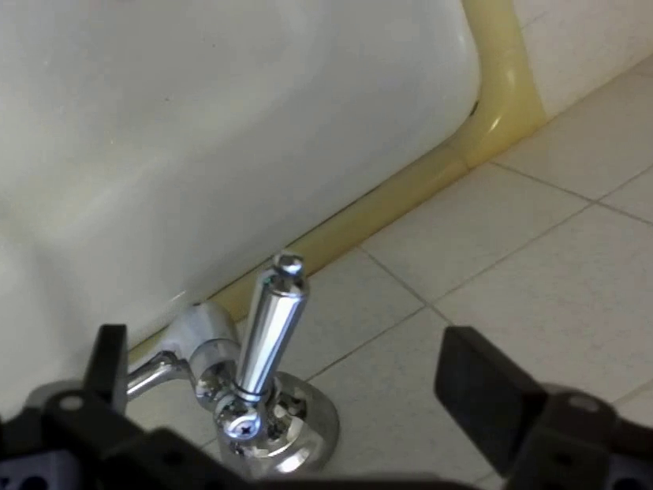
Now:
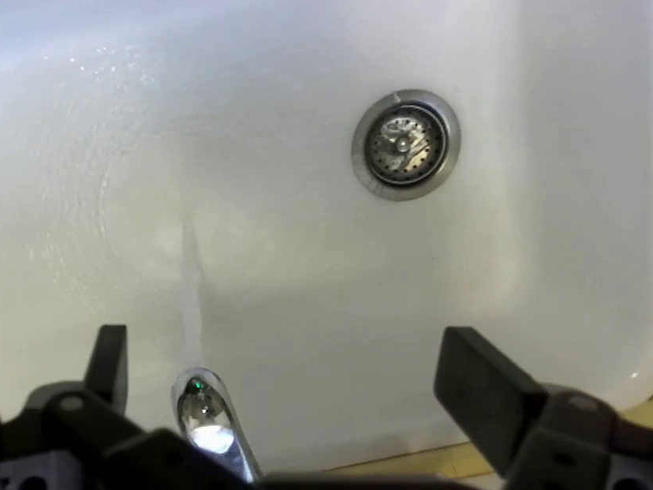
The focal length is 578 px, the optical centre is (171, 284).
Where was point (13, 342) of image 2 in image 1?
out of view
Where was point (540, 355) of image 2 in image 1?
[355, 114]
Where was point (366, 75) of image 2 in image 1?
out of view
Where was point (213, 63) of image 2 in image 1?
out of view
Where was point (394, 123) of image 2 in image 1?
out of view
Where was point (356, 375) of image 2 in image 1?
[180, 214]
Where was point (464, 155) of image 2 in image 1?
out of view
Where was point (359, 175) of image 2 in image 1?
out of view
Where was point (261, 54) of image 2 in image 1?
out of view
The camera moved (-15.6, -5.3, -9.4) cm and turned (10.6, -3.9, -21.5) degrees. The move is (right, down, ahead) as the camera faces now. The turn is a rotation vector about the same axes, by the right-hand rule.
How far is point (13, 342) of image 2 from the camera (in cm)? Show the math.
Same point in image 1: out of view, so can't triangulate
Depth by eye ~ 66.7 cm
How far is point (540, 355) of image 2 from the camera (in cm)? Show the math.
Same point in image 1: (355, 114)
Lens distortion: small
Without the rotation = (355, 114) rotated by (-10.6, 3.9, 21.5) degrees = (424, 306)
Parallax in x = 424 - 540 = -116 px
Pixels from centre = 424 - 171 = 253 px
Depth = (focal length * move right - pixels from centre * move ahead) / parallax = (578 * (-15.6) - 253 * (-9.4)) / (-116) = (-9016.8 - (-2378.2)) / (-116) = -6638.6 / (-116) = 57.2 cm
